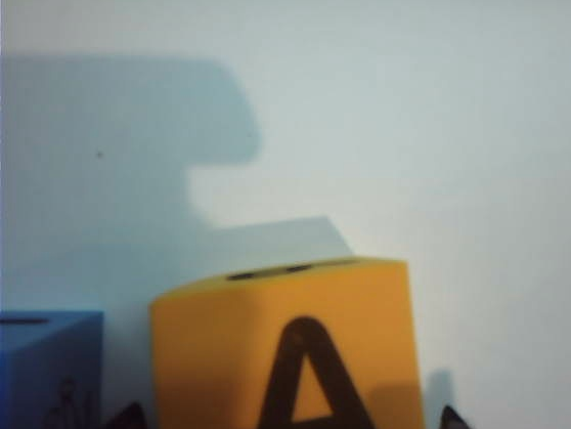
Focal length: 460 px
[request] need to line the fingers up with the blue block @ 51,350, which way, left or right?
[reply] left
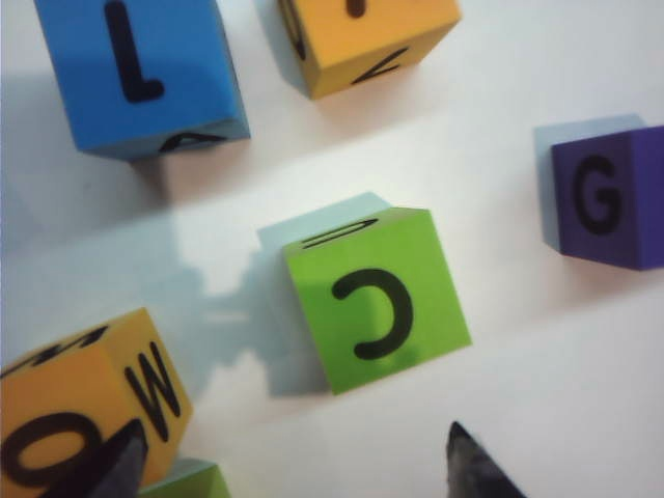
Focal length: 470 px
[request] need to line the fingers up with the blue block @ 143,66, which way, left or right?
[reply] left
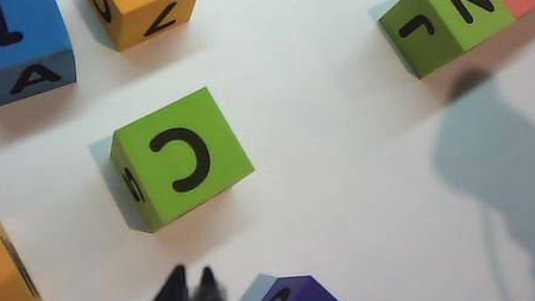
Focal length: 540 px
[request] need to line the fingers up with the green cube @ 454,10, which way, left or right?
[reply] right
